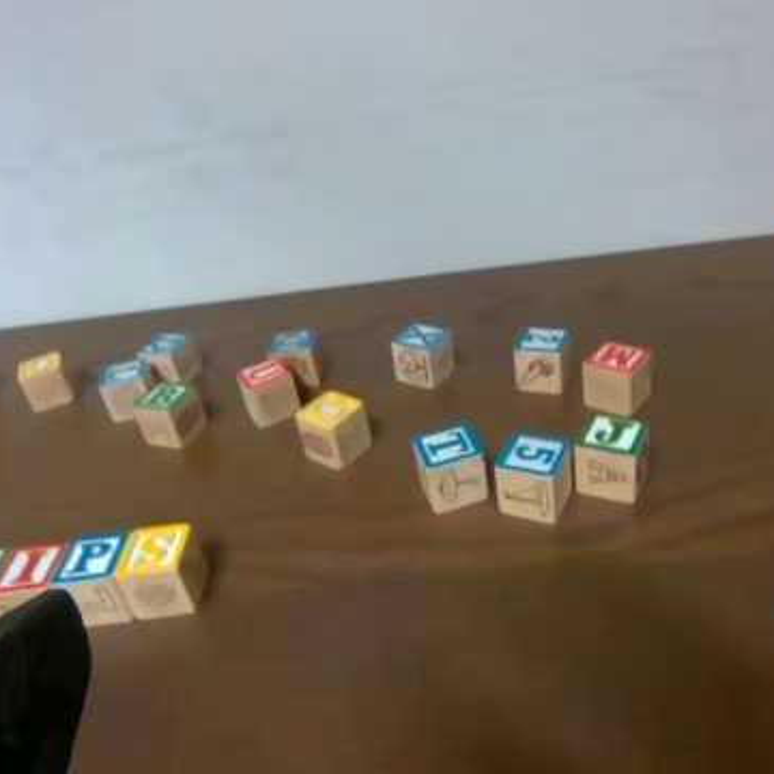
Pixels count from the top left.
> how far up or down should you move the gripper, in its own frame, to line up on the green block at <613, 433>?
down 94 mm
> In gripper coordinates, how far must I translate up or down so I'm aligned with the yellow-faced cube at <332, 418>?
down 109 mm
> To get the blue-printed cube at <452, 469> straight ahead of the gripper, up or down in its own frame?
down
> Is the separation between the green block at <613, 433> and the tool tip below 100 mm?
no
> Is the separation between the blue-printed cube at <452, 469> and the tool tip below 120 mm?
no
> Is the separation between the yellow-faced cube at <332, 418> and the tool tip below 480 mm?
yes
